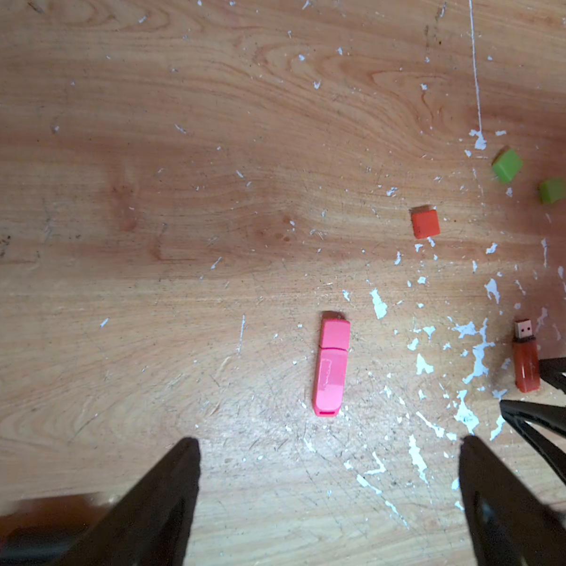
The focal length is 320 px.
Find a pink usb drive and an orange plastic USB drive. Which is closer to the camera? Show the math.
Pink usb drive: pixel (335, 327), depth ≈ 20.5 cm
Orange plastic USB drive: pixel (523, 343), depth ≈ 24.9 cm
Depths: 20.5 < 24.9
Closer to the camera: pink usb drive
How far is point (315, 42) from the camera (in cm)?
20.6
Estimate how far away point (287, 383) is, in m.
0.205
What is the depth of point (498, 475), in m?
0.076
